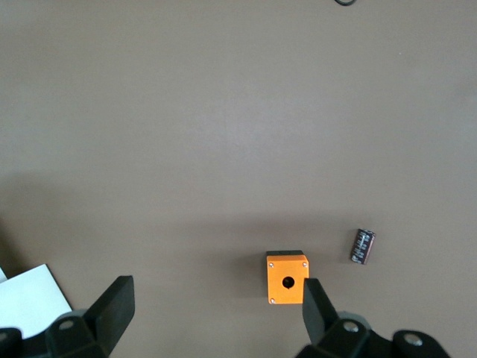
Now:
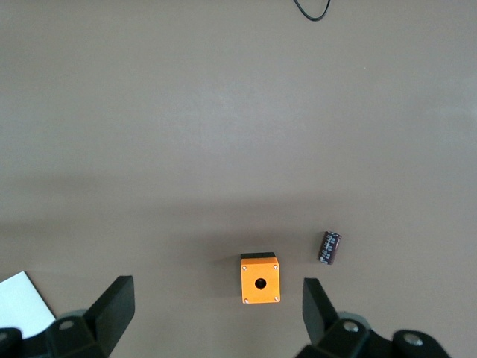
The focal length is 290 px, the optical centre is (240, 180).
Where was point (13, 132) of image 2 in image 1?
[39, 123]
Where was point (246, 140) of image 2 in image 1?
[273, 130]
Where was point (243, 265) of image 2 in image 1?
[269, 262]
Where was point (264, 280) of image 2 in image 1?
[292, 279]
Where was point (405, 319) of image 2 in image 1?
[450, 329]
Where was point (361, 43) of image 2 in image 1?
[396, 27]
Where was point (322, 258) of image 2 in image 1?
[355, 257]
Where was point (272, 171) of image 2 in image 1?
[300, 163]
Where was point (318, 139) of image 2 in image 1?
[350, 130]
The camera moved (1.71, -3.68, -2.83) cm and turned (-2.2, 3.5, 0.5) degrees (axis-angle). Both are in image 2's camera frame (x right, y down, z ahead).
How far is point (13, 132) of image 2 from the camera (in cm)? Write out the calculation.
Same point in image 1: (39, 123)
Lens distortion: small
Without the rotation = (39, 123) rotated by (2.2, -3.5, -0.5) degrees = (9, 110)
Disparity in y = 110 - 132 = -22 px
Pixels from centre = 110 - 180 = -70 px
Depth = (focal length * move down - pixels from centre * move ahead) / disparity = (290 * (-3.68) - (-70) * (-2.83)) / (-22) = (-1067.2 - 198.1) / (-22) = -1265.3 / (-22) = 57.5 cm
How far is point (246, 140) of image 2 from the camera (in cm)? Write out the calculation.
Same point in image 1: (273, 130)
Lens distortion: small
Without the rotation = (273, 130) rotated by (2.2, -3.5, -0.5) degrees = (255, 119)
Disparity in y = 119 - 140 = -21 px
Pixels from centre = 119 - 180 = -61 px
Depth = (focal length * move down - pixels from centre * move ahead) / disparity = (290 * (-3.68) - (-61) * (-2.83)) / (-21) = (-1067.2 - 172.63) / (-21) = -1239.83 / (-21) = 59.0 cm
